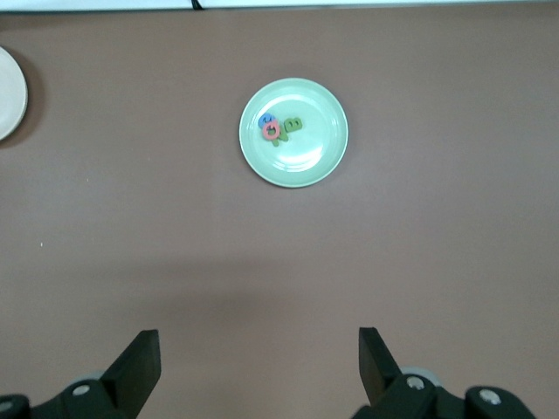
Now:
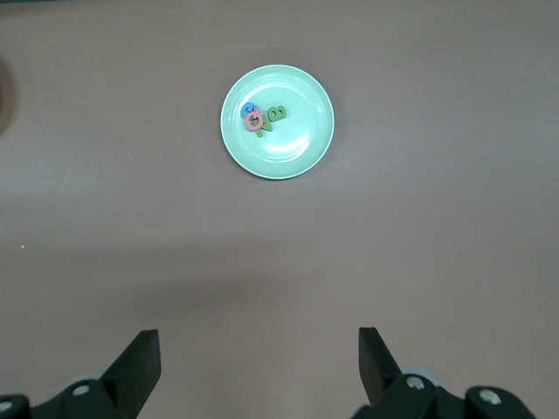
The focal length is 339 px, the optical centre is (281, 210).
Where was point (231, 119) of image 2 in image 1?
[249, 128]
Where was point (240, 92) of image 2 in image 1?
[259, 102]
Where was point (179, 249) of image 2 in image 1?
[193, 252]
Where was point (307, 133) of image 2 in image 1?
[321, 144]
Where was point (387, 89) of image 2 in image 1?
[399, 105]
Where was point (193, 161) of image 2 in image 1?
[211, 168]
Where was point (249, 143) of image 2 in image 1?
[265, 152]
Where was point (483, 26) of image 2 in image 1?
[491, 49]
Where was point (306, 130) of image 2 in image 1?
[320, 141]
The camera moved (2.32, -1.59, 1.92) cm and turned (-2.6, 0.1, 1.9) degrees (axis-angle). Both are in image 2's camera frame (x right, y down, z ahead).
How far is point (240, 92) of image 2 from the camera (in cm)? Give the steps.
Match in image 1: (259, 102)
Lens distortion: small
Without the rotation = (259, 102) rotated by (2.6, -0.1, -1.9) degrees = (254, 86)
Disparity in x = 254 - 240 = 14 px
Pixels from centre = 254 - 281 = -27 px
Depth = (focal length * move right - pixels from centre * move ahead) / disparity = (339 * 2.32 - (-27) * 1.92) / 14 = (786.48 - (-51.84)) / 14 = 838.32 / 14 = 59.9 cm
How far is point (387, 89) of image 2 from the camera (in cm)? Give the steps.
Match in image 1: (399, 105)
Lens distortion: small
Without the rotation = (399, 105) rotated by (2.6, -0.1, -1.9) degrees = (396, 84)
Disparity in x = 396 - 387 = 9 px, too small to triangulate
Depth: about 60.8 cm
